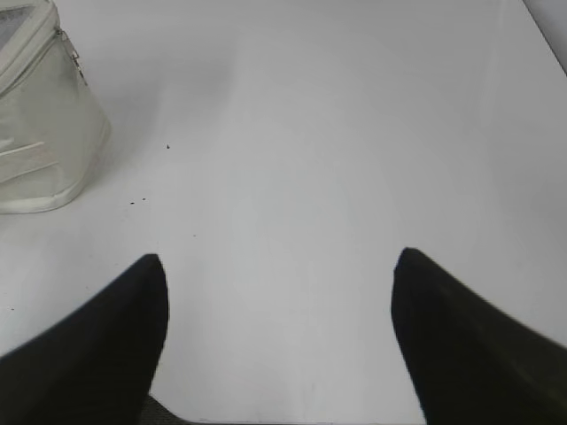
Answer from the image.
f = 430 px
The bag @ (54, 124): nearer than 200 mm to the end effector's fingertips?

No.

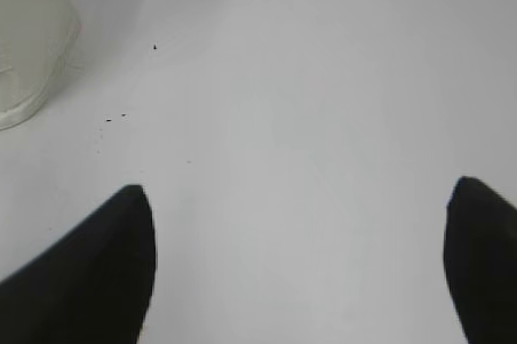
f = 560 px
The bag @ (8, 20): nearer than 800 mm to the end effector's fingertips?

Yes.

